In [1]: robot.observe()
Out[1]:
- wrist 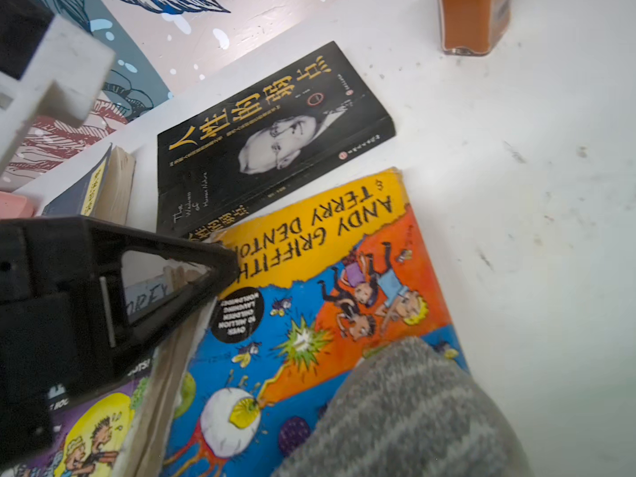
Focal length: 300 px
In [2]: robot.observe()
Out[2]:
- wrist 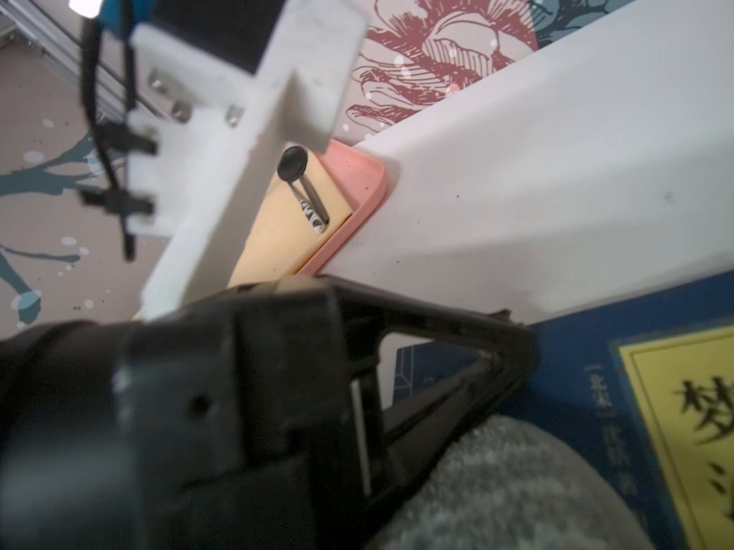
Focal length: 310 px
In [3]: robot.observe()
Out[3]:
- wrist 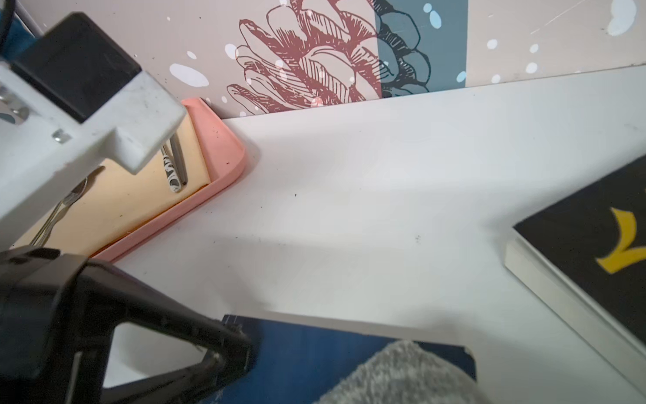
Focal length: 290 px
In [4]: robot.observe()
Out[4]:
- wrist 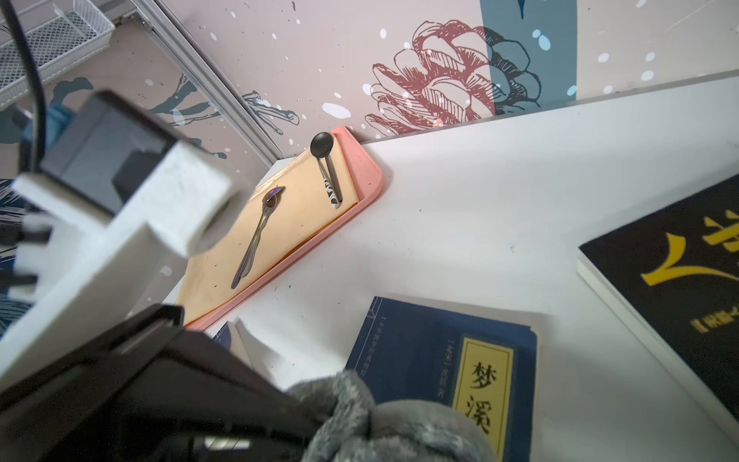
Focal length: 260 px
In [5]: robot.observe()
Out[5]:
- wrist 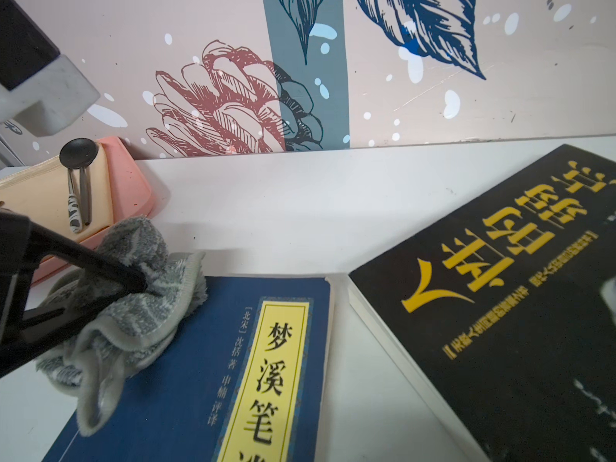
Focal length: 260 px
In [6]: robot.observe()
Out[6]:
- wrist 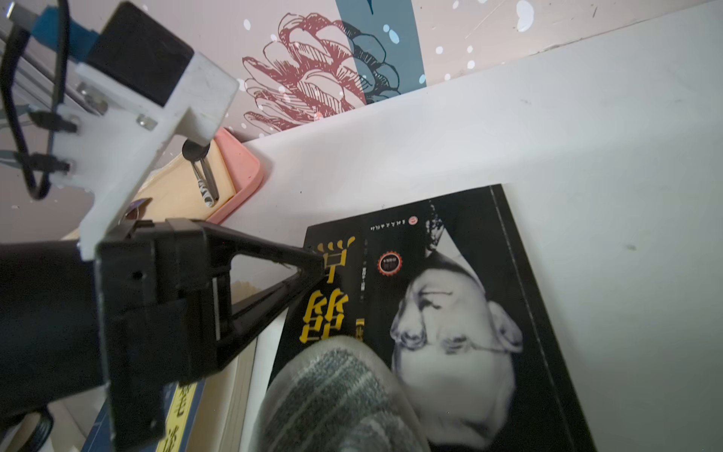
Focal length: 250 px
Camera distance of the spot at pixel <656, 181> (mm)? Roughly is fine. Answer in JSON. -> {"estimate_mm": 140}
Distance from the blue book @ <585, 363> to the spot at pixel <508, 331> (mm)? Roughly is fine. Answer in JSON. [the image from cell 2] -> {"estimate_mm": 27}
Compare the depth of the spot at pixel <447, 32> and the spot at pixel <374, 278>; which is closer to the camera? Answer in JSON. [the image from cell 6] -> {"estimate": "spot at pixel <374, 278>"}
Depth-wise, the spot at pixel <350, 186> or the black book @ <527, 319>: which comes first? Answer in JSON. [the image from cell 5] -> {"estimate": "black book @ <527, 319>"}
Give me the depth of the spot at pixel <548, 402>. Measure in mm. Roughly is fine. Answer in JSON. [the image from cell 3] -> {"estimate_mm": 100}
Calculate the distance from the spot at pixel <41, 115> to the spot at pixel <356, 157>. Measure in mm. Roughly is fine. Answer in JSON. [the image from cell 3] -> {"estimate_mm": 193}
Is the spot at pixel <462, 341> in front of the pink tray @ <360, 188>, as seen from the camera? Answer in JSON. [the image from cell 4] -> {"estimate": true}
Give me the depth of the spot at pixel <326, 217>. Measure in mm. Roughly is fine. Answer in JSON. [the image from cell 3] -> {"estimate_mm": 190}
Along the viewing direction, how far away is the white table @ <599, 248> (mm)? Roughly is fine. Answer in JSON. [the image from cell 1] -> {"estimate_mm": 112}
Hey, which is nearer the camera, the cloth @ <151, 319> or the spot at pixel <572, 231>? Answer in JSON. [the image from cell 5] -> {"estimate": "cloth @ <151, 319>"}
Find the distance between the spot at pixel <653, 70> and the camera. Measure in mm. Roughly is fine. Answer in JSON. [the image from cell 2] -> {"estimate_mm": 155}
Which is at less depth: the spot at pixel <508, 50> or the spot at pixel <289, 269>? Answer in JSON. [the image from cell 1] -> {"estimate": "spot at pixel <289, 269>"}
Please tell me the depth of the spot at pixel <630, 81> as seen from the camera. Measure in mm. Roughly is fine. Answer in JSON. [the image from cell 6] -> {"estimate_mm": 194}
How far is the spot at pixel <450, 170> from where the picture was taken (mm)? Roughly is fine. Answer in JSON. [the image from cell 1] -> {"estimate_mm": 160}
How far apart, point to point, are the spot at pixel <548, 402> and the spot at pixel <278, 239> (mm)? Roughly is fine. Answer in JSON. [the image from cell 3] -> {"estimate_mm": 141}
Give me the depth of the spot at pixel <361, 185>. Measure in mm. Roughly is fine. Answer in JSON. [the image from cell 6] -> {"estimate_mm": 250}
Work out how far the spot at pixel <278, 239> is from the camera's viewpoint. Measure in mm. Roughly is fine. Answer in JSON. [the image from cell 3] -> {"estimate_mm": 186}
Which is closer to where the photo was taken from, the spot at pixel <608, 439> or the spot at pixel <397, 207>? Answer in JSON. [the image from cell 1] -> {"estimate": "spot at pixel <608, 439>"}
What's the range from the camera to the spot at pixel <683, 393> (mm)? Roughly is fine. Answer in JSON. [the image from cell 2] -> {"estimate_mm": 78}
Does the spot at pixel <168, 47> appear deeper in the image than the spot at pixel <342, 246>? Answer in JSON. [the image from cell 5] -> {"estimate": true}
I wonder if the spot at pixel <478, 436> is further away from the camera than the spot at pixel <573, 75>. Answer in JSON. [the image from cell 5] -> {"estimate": false}
